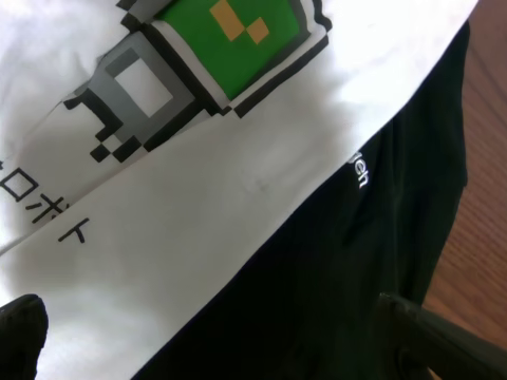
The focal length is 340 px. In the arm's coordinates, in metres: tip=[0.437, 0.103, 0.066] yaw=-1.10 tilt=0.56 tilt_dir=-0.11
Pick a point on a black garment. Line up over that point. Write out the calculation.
Black garment: pixel (283, 327)
Spot straight below the gripper: (165, 267)
Gap right in the picture ≈ 0.059 m
Gap up in the picture ≈ -0.034 m
Picture right, in the arm's axes = (cos(yaw), sin(yaw)) = (cos(-1.10), sin(-1.10)) = (0.454, -0.891)
Picture up, in the arm's axes = (-sin(yaw), cos(yaw)) = (0.891, 0.454)
Move = gap right × picture right + gap up × picture up = 0.059 × (0.454, -0.891) + (-0.034) × (0.891, 0.454) = (-0.004, -0.068) m
New position = tip + move = (0.437, 0.103) + (-0.004, -0.068) = (0.433, 0.035) m
Distance to move = √((-0.004)² + (-0.068)²) = 0.068 m
Already lined up (within 0.02 m)? 0.068 ≥ 0.02, so no
